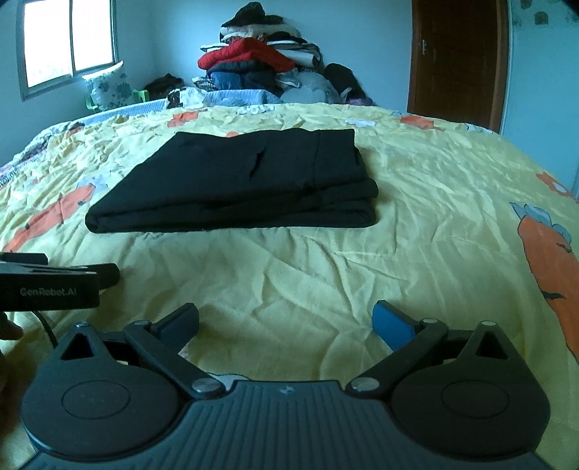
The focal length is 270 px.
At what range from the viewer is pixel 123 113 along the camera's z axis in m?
1.041

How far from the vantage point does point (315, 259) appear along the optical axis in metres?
0.183

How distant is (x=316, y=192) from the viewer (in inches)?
8.27

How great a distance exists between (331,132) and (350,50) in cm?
224.7

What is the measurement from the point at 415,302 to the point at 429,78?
2391 millimetres

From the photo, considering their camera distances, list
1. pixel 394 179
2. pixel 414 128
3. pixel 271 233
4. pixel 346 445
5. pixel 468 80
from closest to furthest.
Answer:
pixel 346 445 → pixel 271 233 → pixel 394 179 → pixel 414 128 → pixel 468 80

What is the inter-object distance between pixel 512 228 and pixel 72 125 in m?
1.508

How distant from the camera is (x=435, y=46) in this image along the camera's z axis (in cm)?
153.0

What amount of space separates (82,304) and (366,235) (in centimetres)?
20.3

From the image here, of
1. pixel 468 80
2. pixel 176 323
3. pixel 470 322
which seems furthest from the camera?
pixel 468 80

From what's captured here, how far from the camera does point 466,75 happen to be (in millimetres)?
1578

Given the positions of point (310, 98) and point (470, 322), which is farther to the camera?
point (310, 98)

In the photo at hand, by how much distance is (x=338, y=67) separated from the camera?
1939 mm

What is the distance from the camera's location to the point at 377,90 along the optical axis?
6.597 feet

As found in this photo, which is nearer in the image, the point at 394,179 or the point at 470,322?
the point at 470,322

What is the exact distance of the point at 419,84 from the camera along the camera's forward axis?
1.783m

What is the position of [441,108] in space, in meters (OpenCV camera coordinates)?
(1.336, -1.148, 1.840)

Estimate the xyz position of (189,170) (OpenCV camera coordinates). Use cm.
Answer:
(-9.9, -7.3, 25.6)

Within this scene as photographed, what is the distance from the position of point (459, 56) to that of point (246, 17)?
5.779ft

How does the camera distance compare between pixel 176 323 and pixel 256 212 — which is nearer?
pixel 176 323

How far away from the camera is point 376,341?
0.127m

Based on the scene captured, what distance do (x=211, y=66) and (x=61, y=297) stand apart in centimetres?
211.1

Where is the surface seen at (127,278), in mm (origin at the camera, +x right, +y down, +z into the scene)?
(-116, 27, 173)
